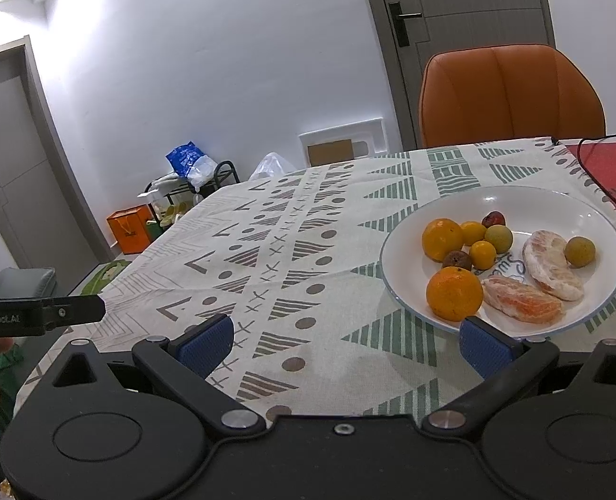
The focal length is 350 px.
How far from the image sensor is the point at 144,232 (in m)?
2.353

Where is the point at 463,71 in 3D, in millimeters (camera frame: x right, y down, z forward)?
(352, -413, 682)

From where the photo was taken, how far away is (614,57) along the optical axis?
2.325 feet

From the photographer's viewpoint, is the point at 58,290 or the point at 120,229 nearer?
the point at 58,290

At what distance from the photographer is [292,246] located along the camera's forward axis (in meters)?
0.409

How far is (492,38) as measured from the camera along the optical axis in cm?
126.7

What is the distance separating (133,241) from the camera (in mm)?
2438

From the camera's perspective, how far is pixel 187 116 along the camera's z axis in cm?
194.2

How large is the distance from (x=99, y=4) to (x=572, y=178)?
2.660 meters

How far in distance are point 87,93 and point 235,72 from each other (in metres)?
1.271

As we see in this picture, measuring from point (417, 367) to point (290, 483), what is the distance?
0.662 ft

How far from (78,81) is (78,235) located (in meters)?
1.191

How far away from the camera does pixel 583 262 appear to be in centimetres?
21.8

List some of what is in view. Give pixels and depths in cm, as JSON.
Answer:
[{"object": "white plate", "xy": [590, 209], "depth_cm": 23.6}, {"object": "orange chair", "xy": [510, 96], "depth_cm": 68.2}]

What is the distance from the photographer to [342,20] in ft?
4.716

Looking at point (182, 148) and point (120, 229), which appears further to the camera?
point (120, 229)

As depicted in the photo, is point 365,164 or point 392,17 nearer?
point 365,164

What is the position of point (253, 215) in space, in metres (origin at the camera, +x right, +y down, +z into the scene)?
(-0.084, -0.052, 0.536)
